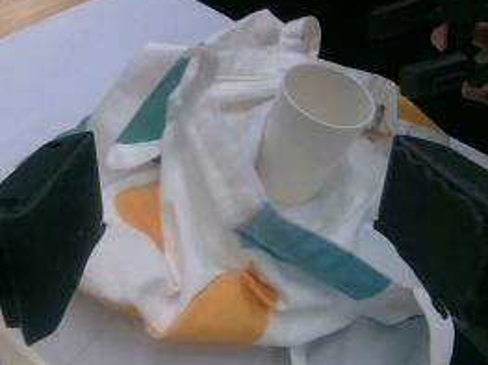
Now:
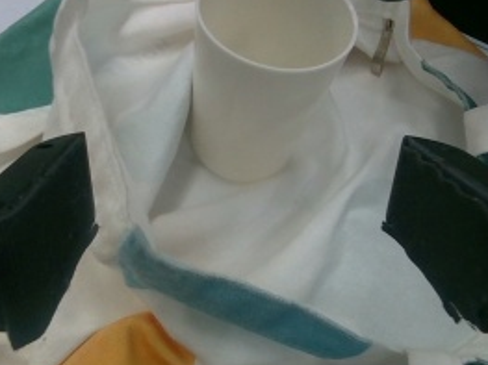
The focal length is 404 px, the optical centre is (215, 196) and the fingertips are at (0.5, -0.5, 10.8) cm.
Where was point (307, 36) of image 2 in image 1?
[337, 110]
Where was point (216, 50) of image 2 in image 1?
[295, 111]
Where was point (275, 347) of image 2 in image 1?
[328, 293]
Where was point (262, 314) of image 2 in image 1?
[330, 258]
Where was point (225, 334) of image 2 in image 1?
[298, 282]
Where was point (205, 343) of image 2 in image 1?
[287, 285]
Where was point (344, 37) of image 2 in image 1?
[366, 112]
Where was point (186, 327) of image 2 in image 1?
[276, 274]
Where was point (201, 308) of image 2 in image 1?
[293, 256]
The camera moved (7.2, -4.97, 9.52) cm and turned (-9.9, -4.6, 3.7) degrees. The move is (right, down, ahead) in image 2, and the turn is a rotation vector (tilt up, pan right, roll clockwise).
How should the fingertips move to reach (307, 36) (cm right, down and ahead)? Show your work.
Match in image 1: (337, 110)
Lens distortion: small
Corrected for the turn = (337, 110) rotated by (9.9, 4.6, -3.7) degrees = (373, 20)
Disparity in x = 373 - 307 = 66 px
Pixels from centre = 373 - 215 = 158 px
Depth = (focal length * move right - pixels from centre * move ahead) / disparity = (404 * 7.2 - 158 * 9.52) / 66 = (2908.8 - 1504.16) / 66 = 1404.64 / 66 = 21.3 cm
Right of the camera = (x - centre x) * depth / focal length = (307 - 215) * 21.3 / 404 = 4.9 cm
Down from the camera = (y - centre y) * depth / focal length = (36 - 196) * 21.3 / 404 = -8.4 cm
Offset = (right, down, depth) - fingertips = (4.9, -8.4, 21.3) - (0.5, -0.5, 10.8) = (4.4, -7.9, 10.5) cm
Between the fingers? no
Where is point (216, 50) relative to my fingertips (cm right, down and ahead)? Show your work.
Match in image 1: (295, 111)
Lens distortion: small
Corrected for the turn = (295, 111) rotated by (9.9, 4.6, -3.7) degrees = (326, 25)
Disparity in x = 326 - 216 = 110 px
Pixels from centre = 326 - 215 = 111 px
Depth = (focal length * move right - pixels from centre * move ahead) / disparity = (404 * 7.2 - 111 * 9.52) / 110 = (2908.8 - 1056.72) / 110 = 1852.08 / 110 = 16.8 cm
Right of the camera = (x - centre x) * depth / focal length = (216 - 215) * 16.8 / 404 = 0.0 cm
Down from the camera = (y - centre y) * depth / focal length = (50 - 196) * 16.8 / 404 = -6.1 cm
Offset = (right, down, depth) - fingertips = (0.0, -6.1, 16.8) - (0.5, -0.5, 10.8) = (-0.5, -5.6, 6.0) cm
Between the fingers? no
